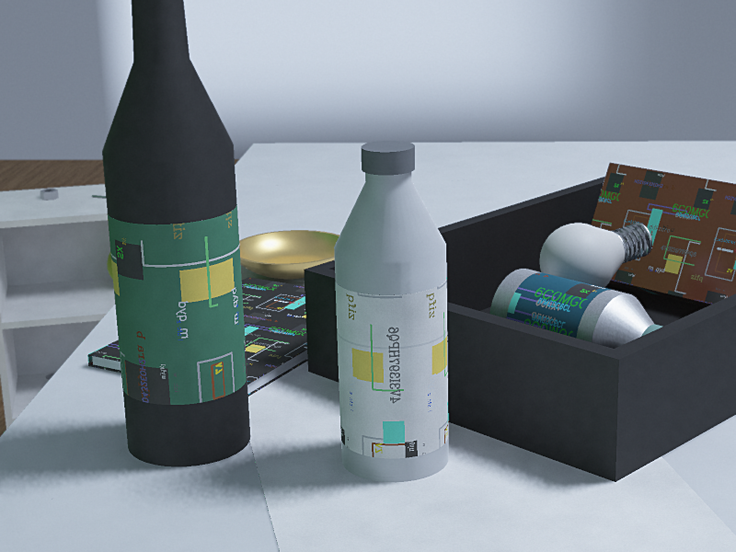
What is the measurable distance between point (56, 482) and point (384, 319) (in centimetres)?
21.9

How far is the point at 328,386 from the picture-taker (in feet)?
3.08

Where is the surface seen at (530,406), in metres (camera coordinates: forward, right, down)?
(0.823, 0.097, 0.078)

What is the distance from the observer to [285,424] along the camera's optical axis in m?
0.88

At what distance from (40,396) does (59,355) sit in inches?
60.82

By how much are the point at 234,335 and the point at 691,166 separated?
0.84m

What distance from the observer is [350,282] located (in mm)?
771

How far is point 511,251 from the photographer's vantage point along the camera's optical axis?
1084 millimetres

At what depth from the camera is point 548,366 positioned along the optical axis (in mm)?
806

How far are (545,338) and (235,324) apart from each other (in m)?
0.18

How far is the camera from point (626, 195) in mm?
1092

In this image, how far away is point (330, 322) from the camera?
3.075 feet

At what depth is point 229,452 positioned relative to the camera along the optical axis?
0.83 m

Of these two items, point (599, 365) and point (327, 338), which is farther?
point (327, 338)

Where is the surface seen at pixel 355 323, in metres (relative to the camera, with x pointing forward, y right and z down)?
(0.776, -0.007, 0.027)

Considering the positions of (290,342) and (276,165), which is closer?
(290,342)

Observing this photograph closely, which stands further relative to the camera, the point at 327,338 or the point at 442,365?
the point at 327,338
